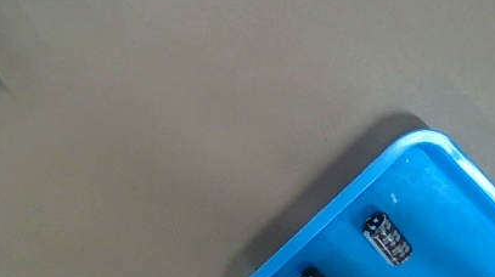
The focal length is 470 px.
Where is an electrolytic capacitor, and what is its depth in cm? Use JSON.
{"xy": [380, 229], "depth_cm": 44.7}
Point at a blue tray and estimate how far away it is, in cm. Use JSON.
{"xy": [477, 247], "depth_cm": 49.1}
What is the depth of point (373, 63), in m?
0.434
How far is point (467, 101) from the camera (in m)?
0.449
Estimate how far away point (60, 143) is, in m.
0.439
